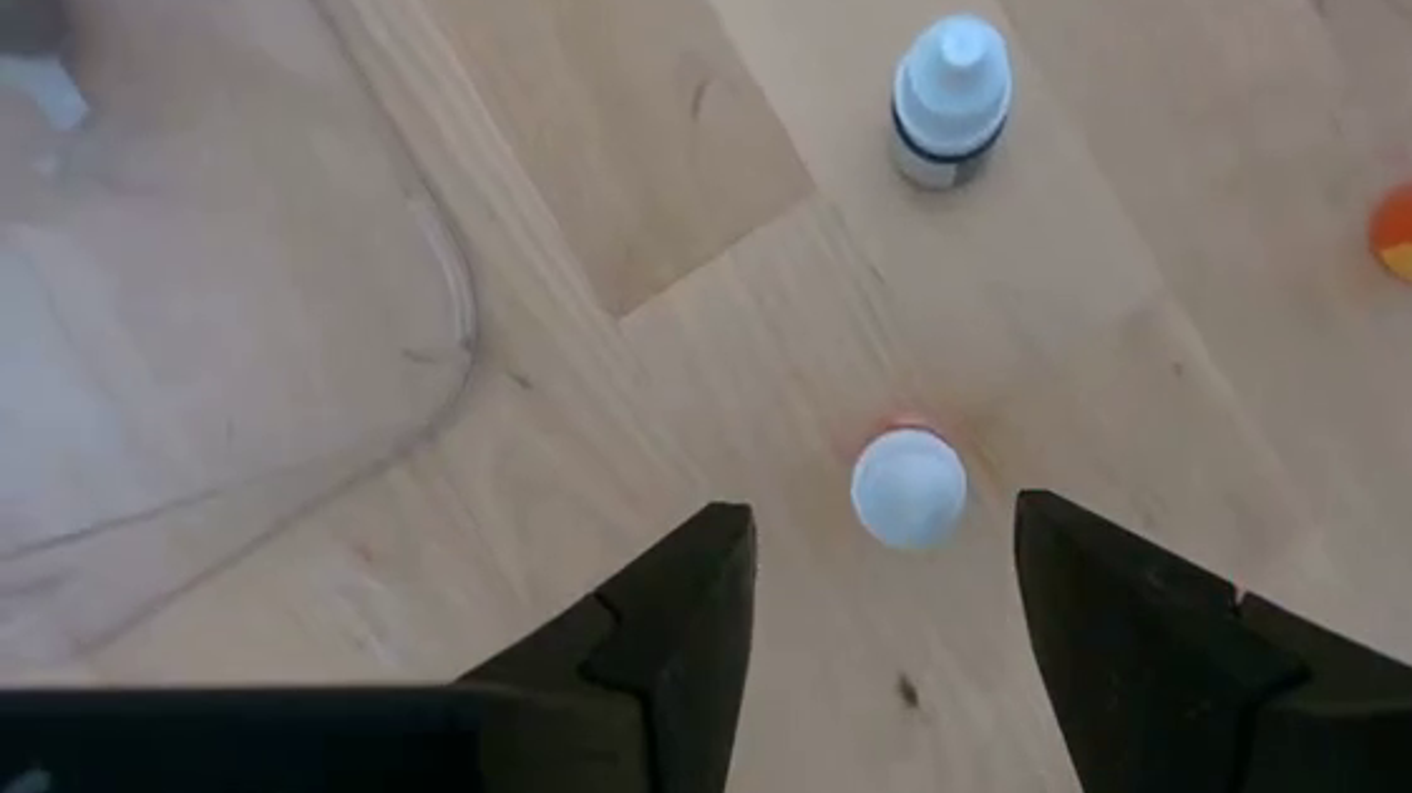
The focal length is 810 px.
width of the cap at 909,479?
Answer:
0.6 in
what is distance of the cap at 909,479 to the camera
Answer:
4.4 in
